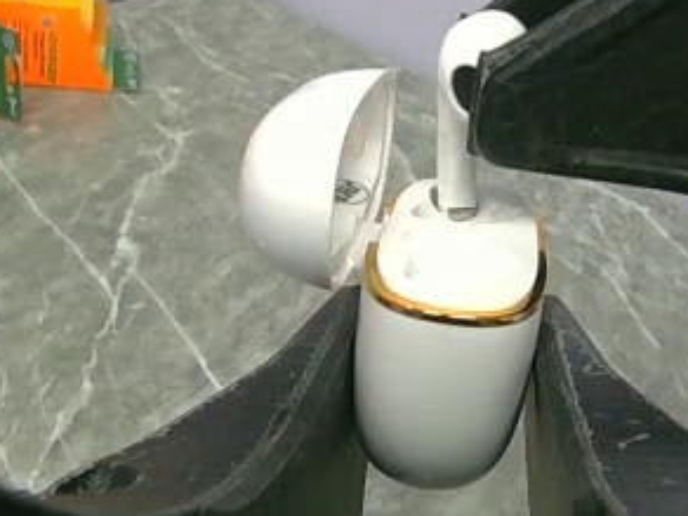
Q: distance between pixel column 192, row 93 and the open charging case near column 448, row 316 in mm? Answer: 678 millimeters.
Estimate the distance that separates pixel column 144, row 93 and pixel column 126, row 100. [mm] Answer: 18 millimeters.
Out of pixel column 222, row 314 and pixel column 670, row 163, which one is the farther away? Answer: Pixel column 222, row 314.
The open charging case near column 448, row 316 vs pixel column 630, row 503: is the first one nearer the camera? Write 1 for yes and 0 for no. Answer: 0
